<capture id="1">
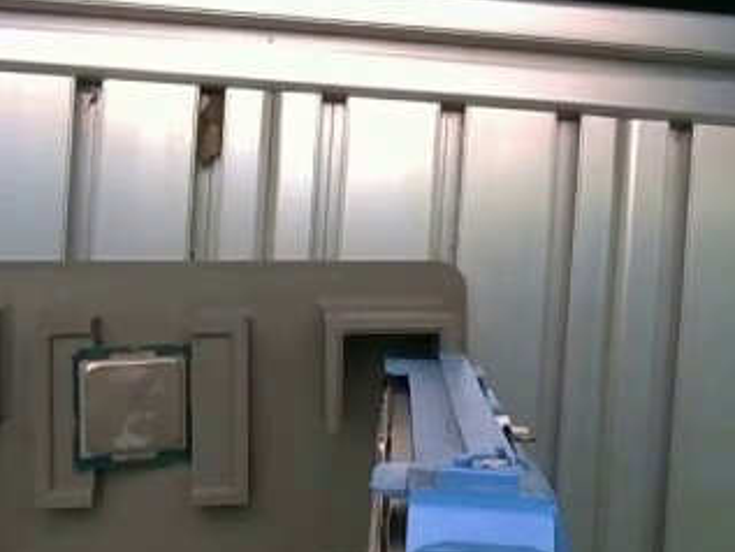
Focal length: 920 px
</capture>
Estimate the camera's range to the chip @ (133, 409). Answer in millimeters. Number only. 288
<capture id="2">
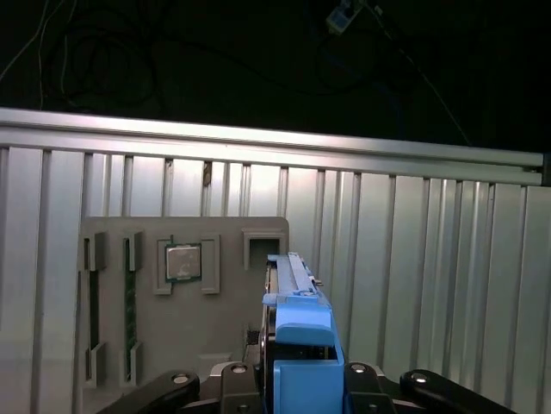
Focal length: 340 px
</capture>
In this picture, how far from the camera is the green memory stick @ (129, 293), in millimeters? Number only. 326
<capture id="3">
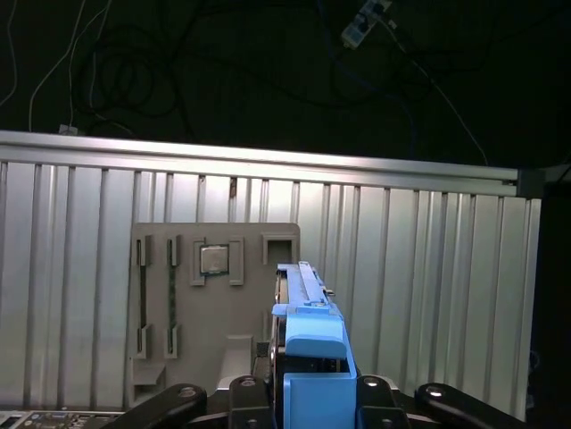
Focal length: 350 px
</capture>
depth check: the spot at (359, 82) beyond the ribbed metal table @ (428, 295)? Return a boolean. True
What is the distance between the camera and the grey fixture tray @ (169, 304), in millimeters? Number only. 424
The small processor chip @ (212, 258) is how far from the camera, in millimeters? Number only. 428
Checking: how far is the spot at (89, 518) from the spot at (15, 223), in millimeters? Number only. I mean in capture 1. 97
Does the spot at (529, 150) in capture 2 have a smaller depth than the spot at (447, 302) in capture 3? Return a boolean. False
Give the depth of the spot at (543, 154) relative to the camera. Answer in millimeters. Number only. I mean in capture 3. 1337
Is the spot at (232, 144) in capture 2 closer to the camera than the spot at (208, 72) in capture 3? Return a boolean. True
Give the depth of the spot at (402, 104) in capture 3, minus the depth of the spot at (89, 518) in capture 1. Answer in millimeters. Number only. 992
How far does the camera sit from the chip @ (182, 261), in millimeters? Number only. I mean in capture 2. 334
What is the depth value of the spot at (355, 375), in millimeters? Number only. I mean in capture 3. 102
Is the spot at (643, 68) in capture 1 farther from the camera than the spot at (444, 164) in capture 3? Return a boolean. False
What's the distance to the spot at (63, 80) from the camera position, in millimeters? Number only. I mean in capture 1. 298
